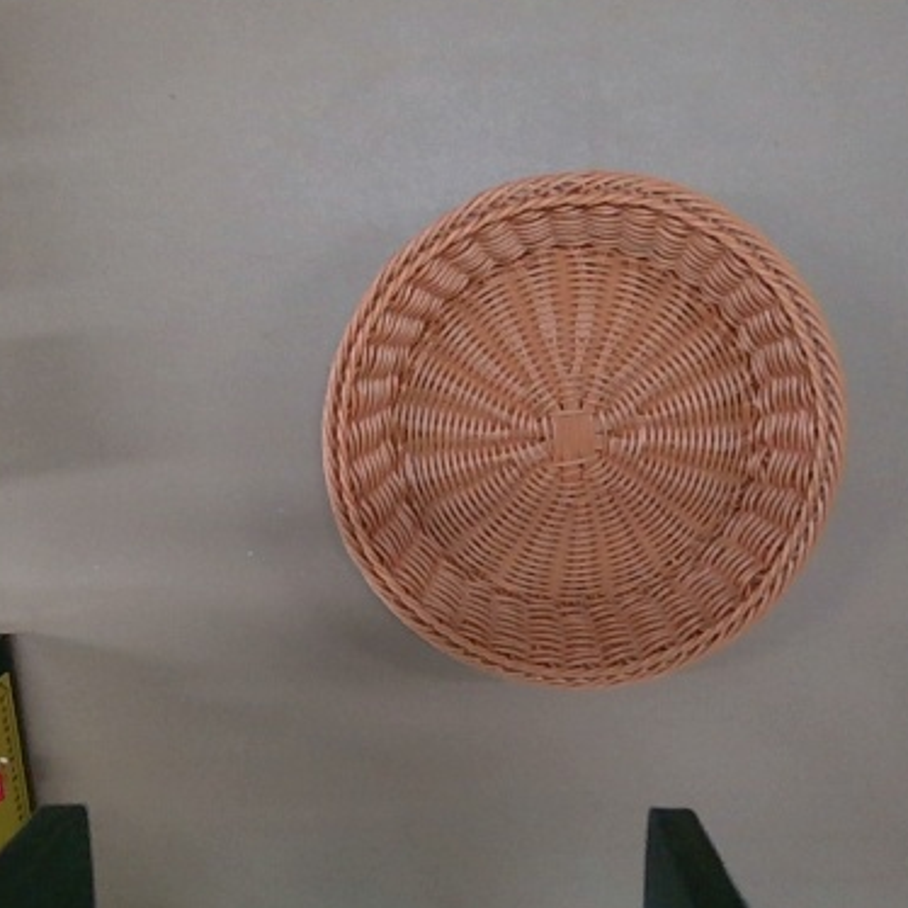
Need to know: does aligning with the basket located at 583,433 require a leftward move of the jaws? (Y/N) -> N
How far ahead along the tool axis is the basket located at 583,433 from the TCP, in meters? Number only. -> 0.426
